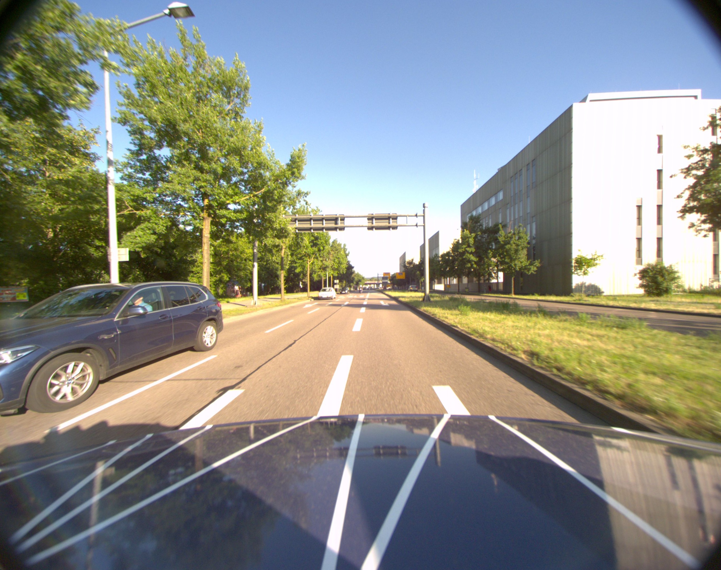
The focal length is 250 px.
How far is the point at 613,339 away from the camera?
642 cm

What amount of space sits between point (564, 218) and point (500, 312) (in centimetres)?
2967

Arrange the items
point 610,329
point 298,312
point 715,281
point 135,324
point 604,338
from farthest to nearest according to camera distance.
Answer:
point 715,281
point 298,312
point 610,329
point 604,338
point 135,324

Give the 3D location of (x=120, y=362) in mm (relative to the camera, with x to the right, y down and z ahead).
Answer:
(-3938, 1220, 4126)

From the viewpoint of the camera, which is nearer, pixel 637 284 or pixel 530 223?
pixel 637 284

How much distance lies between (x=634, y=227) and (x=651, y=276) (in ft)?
27.0

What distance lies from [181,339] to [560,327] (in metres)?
10.7

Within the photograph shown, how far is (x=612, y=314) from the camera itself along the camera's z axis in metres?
14.7

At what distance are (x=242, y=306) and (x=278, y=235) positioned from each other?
8.22 metres

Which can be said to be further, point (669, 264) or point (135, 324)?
point (669, 264)

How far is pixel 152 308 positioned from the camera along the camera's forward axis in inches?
248

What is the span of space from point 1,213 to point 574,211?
46053mm

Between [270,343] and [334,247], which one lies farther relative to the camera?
[334,247]

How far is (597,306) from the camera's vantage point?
1885cm

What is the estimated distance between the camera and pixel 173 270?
2090cm

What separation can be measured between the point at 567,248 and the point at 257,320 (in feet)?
122

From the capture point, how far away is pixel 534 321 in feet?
30.7

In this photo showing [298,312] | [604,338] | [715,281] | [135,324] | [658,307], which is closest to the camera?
[135,324]

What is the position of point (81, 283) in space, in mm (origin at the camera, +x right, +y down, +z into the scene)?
(-16126, -227, 14554)

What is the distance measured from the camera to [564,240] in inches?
1276

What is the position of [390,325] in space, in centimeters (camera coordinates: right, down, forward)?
(120, 157, 1060)

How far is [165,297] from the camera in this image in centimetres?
552

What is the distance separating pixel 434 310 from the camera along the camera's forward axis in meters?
13.4
